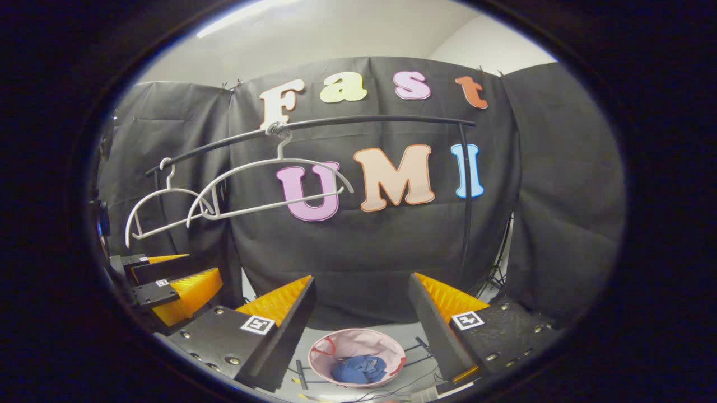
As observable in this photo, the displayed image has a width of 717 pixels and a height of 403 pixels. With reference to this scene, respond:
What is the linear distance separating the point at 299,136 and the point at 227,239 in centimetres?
72.1

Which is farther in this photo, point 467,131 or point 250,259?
point 250,259

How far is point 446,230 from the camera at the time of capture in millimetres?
799

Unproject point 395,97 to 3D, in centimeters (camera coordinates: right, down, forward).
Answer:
(18.0, -61.6, 72.7)

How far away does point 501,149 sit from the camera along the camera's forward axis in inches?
27.98

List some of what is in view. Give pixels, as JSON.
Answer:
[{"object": "blue clothes", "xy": [358, 369]}, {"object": "pink hamper", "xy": [386, 350]}]

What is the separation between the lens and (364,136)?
0.75m

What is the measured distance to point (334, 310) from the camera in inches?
34.67

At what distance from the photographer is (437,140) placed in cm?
74.3

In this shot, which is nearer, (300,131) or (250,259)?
(300,131)

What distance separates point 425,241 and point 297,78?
1215mm

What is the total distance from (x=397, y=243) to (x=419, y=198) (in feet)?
0.85

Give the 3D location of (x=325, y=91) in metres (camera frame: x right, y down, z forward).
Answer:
(-0.178, -0.668, 0.727)

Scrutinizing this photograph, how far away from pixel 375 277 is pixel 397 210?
0.40m

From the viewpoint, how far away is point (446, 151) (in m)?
0.75

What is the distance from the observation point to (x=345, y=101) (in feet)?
2.41

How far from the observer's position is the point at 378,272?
2.731ft
